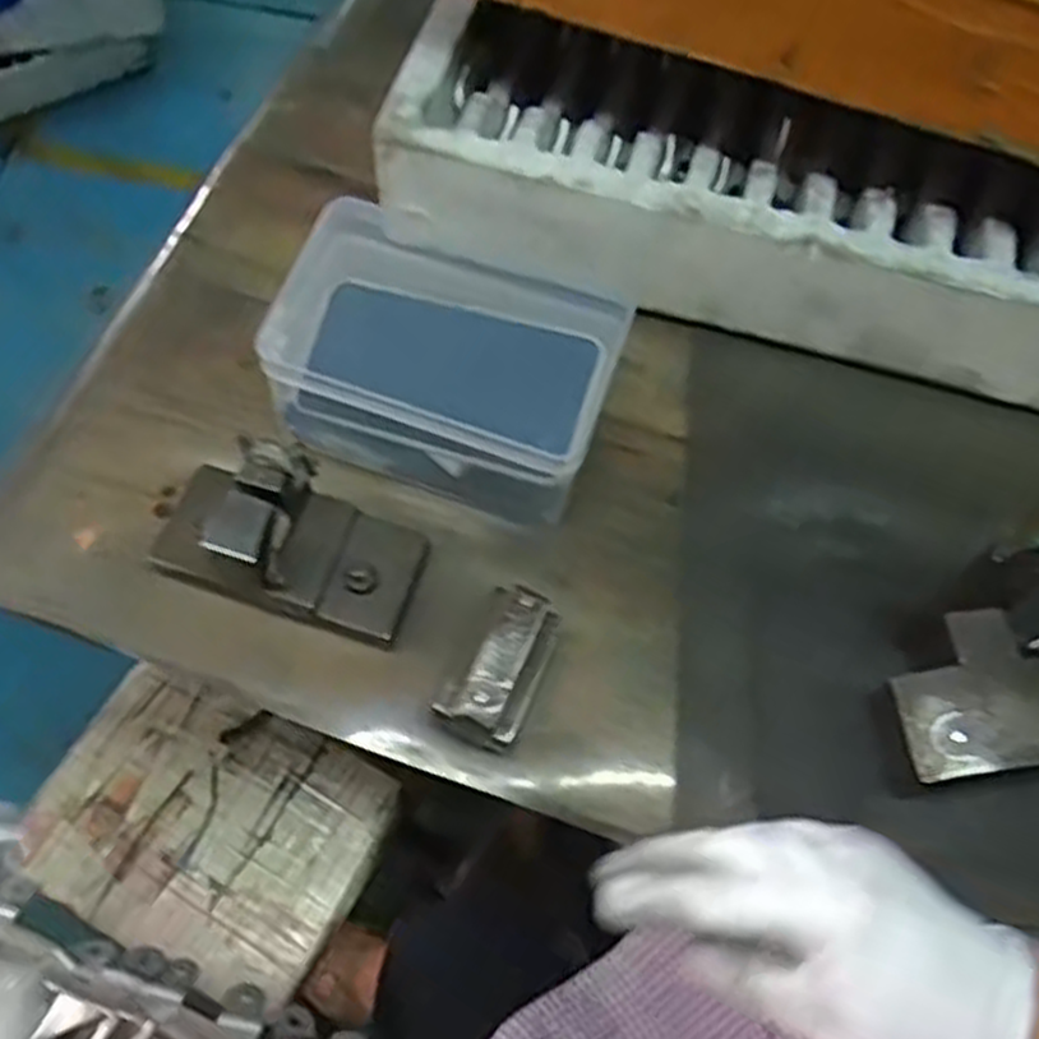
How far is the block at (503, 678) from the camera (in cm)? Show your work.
Opposite edges: (546, 597), (464, 740)
True span ≈ 8.0 cm
Apparent span = sqrt((546 - 464)^2 + (740 - 597)^2) = 165 px
Focal length ≈ 1010 px
Depth = focal length * true span / apparent span = 1010 * 8.0 / 165 = 49.0 cm
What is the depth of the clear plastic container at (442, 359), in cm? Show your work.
Opposite edges: (271, 303), (593, 432)
True span ≈ 19.1 cm
Apparent span = sqrt((593 - 271)^2 + (432 - 303)^2) = 347 px
Depth = focal length * true span / apparent span = 1010 * 19.1 / 347 = 55.6 cm
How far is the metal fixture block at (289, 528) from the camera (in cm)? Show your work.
Opposite edges: (184, 490), (418, 580)
True span ≈ 12.4 cm
Apparent span = sqrt((418 - 184)^2 + (580 - 490)^2) = 251 px
Depth = focal length * true span / apparent span = 1010 * 12.4 / 251 = 49.9 cm
